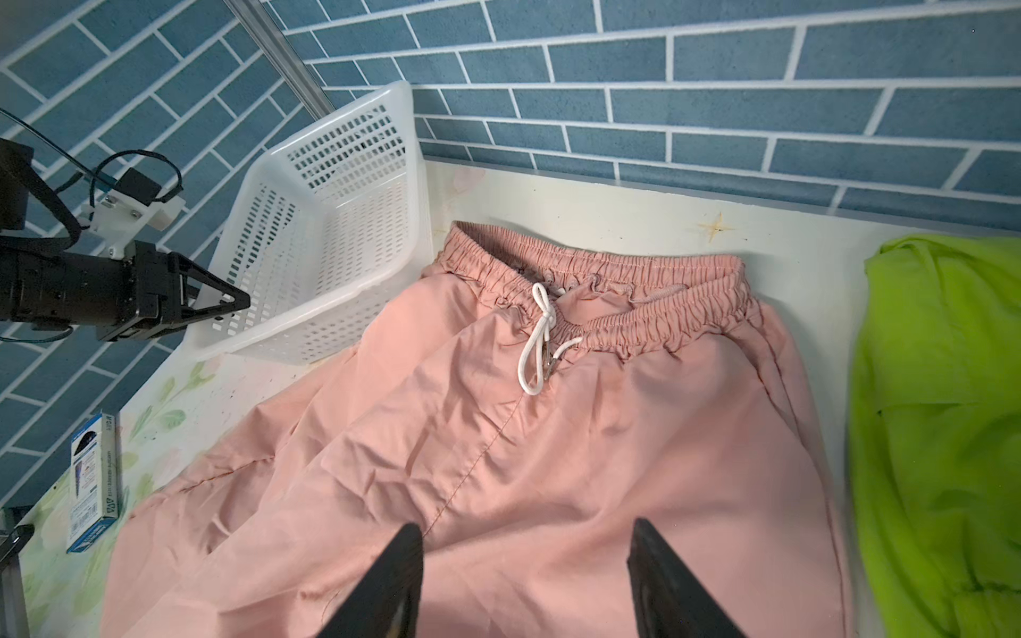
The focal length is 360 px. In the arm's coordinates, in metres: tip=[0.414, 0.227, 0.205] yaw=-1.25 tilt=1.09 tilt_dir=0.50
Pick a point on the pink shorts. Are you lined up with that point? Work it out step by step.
Pink shorts: pixel (668, 428)
Going straight down, the gripper lands at: (602, 569)
Offset right in the picture ≈ 0.061 m
Offset up in the picture ≈ 0.084 m
Picture right, in the arm's axes = (cos(yaw), sin(yaw)) = (cos(-1.25), sin(-1.25)) = (0.315, -0.949)
Picture up, in the arm's axes = (-sin(yaw), cos(yaw)) = (0.949, 0.315)
Move = offset right × picture right + offset up × picture up = 0.061 × (0.315, -0.949) + 0.084 × (0.949, 0.315) = (0.099, -0.031) m
Target = tip + move = (0.414, 0.227) + (0.099, -0.031) = (0.513, 0.196) m
Length of the move = √(0.099² + (-0.031)²) = 0.104 m
Lined up (within 0.02 m)? 0.104 ≥ 0.02, so no
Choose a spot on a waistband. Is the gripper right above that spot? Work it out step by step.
Waistband: pixel (696, 291)
Going straight down, the gripper lands at: (602, 569)
Offset right in the picture ≈ 0.100 m
Offset up in the picture ≈ 0.167 m
Picture right, in the arm's axes = (cos(yaw), sin(yaw)) = (cos(-1.25), sin(-1.25)) = (0.315, -0.949)
Picture up, in the arm's axes = (-sin(yaw), cos(yaw)) = (0.949, 0.315)
Move = offset right × picture right + offset up × picture up = 0.100 × (0.315, -0.949) + 0.167 × (0.949, 0.315) = (0.190, -0.042) m
Target = tip + move = (0.414, 0.227) + (0.190, -0.042) = (0.604, 0.185) m
Length of the move = √(0.190² + (-0.042)²) = 0.195 m
Lined up (within 0.02 m)? 0.195 ≥ 0.02, so no
